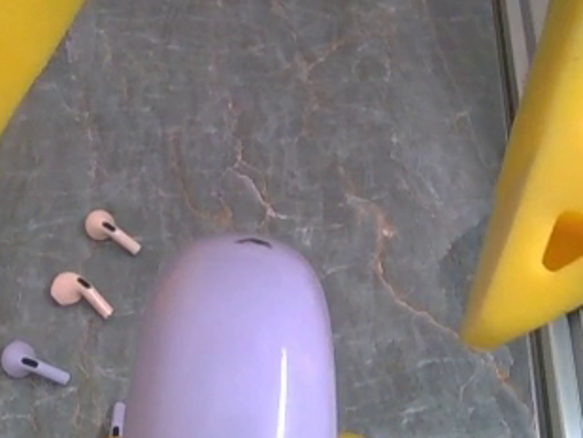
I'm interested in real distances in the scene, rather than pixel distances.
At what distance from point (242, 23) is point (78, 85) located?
0.13 meters

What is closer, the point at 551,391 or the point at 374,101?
the point at 551,391

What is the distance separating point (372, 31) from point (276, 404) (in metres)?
0.49

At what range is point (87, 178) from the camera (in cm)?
40.8

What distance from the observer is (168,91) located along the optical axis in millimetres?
459

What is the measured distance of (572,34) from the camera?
0.07m

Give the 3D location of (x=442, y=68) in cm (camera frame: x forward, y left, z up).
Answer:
(51.6, -10.2, 10.2)

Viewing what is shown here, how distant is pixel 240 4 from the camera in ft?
1.71

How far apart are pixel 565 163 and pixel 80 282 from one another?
0.31 m

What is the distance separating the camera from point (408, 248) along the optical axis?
419 millimetres

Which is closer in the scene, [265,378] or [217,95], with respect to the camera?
[265,378]

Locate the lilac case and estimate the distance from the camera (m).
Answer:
(225,414), 0.063 m

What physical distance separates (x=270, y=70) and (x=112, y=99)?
0.11 m

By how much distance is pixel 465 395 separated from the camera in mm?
371

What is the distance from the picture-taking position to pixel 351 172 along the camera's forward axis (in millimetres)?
445

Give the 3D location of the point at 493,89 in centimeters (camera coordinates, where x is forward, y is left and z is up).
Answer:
(51.2, -13.4, 8.7)

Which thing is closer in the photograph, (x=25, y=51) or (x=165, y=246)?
(x=25, y=51)

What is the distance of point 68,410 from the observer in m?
0.33
